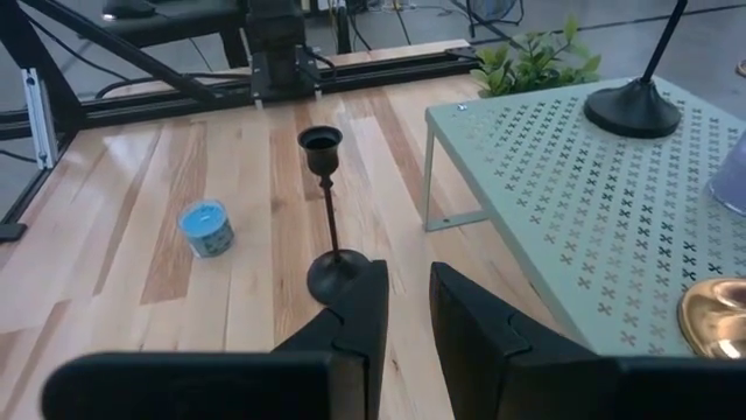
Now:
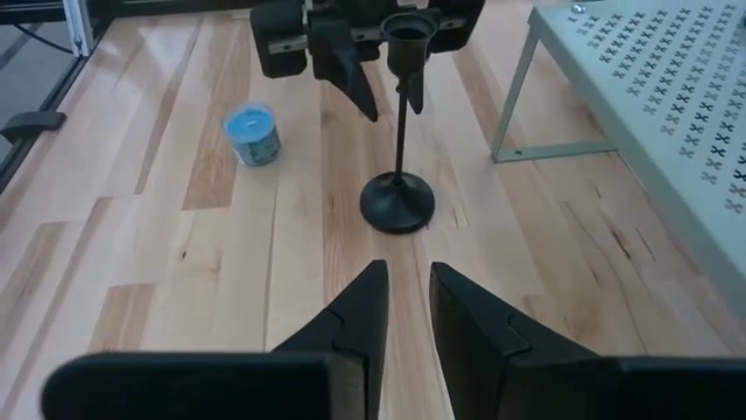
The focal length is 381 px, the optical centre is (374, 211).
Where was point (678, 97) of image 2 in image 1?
[533, 174]
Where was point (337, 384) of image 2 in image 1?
on the gripper
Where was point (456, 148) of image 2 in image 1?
[392, 222]
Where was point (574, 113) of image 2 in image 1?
hidden
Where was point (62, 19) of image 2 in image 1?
[29, 135]
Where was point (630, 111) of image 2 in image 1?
[495, 190]
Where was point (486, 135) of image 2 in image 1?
[418, 208]
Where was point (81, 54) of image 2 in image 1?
[45, 166]
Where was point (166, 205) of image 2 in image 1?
[124, 303]
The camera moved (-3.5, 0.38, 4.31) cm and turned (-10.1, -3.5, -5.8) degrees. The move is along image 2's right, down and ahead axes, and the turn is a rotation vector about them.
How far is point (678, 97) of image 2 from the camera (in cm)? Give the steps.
In image 1: (533, 174)
Lens distortion: small
Corrected for the turn = (533, 174) rotated by (10.1, 3.5, 5.8) degrees = (573, 121)
Disparity in x = 573 - 678 = -105 px
Pixels from centre = 573 - 374 = 199 px
Depth = (focal length * move right - pixels from centre * move ahead) / disparity = (381 * (-3.5) - 199 * 4.31) / (-105) = (-1333.5 - 857.69) / (-105) = -2191.19 / (-105) = 20.9 cm
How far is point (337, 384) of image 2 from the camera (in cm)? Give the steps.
In image 1: it moves with the camera, so can't triangulate
Depth ~ 3.9 cm
